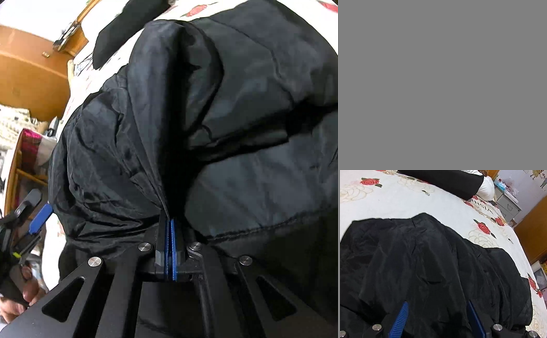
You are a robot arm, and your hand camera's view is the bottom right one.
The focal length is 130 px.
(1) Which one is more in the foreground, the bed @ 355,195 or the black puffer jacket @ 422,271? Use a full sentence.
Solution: Comparing how far the bed @ 355,195 and the black puffer jacket @ 422,271 are from the camera, the nearer is the black puffer jacket.
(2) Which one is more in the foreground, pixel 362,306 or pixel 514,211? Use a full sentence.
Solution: Comparing how far pixel 362,306 and pixel 514,211 are from the camera, the nearer is pixel 362,306.
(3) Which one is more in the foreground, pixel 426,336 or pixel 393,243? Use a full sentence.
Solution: Comparing how far pixel 426,336 and pixel 393,243 are from the camera, the nearer is pixel 426,336.
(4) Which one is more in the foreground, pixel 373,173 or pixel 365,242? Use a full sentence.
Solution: Comparing how far pixel 373,173 and pixel 365,242 are from the camera, the nearer is pixel 365,242.
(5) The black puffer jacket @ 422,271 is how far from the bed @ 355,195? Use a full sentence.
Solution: The bed @ 355,195 and the black puffer jacket @ 422,271 sit about 0.398 m from each other.
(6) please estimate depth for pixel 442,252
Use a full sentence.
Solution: From the lens, pixel 442,252 is about 0.185 m away.
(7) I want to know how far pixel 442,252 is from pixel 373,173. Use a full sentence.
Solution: Pixel 373,173 lies at a distance from pixel 442,252 of about 0.653 m.
